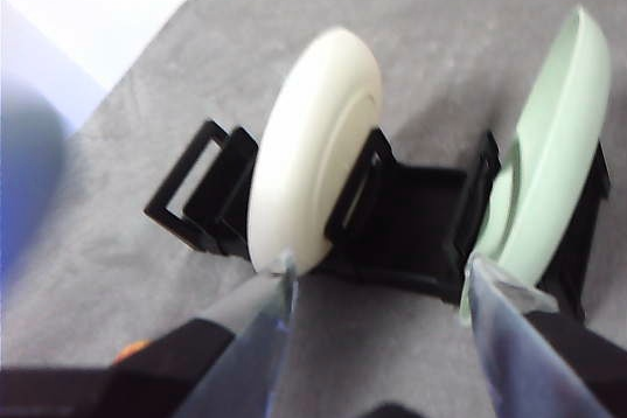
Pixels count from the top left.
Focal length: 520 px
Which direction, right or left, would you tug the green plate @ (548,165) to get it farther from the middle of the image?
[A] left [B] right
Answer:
B
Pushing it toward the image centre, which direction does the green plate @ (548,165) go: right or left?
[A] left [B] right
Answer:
A
